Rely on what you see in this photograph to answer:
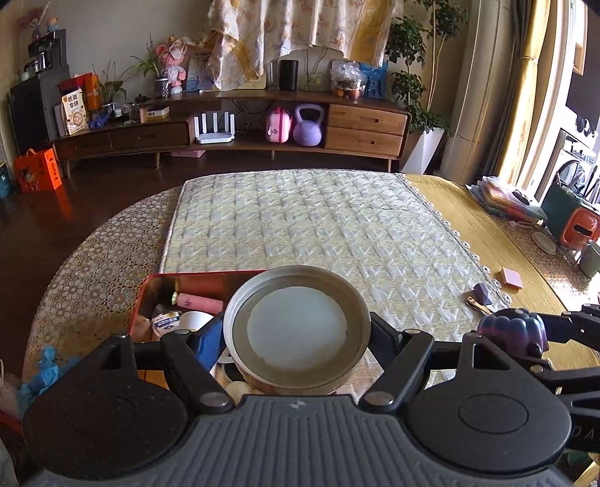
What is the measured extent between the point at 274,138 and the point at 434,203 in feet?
4.06

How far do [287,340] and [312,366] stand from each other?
0.058 ft

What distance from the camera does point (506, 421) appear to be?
4.2 cm

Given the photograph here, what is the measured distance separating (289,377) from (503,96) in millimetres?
2029

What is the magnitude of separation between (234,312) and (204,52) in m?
1.90

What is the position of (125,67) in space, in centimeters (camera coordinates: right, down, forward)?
(-122.0, -129.5, 140.3)

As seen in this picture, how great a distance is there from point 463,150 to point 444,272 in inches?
64.20

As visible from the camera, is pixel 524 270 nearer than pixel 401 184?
Yes

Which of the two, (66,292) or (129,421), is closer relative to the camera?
(129,421)

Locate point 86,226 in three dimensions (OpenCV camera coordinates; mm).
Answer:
(-1110, -123, 1175)

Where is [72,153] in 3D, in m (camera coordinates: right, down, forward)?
(-1.613, -0.690, 1.445)

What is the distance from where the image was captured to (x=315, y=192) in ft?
1.83

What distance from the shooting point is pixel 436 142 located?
64.77 inches

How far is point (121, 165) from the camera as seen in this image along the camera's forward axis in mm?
1676

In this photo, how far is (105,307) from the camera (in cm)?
31.0

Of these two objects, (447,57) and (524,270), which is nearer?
(524,270)

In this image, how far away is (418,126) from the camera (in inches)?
59.46

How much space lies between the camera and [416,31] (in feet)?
3.88

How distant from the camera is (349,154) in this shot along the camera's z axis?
165.7cm

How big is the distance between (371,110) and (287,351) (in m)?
1.67

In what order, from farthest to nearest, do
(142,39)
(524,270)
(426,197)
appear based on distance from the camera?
(142,39), (426,197), (524,270)

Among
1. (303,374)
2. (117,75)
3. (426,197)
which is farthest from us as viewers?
(117,75)

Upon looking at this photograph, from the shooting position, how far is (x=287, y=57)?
1510 millimetres
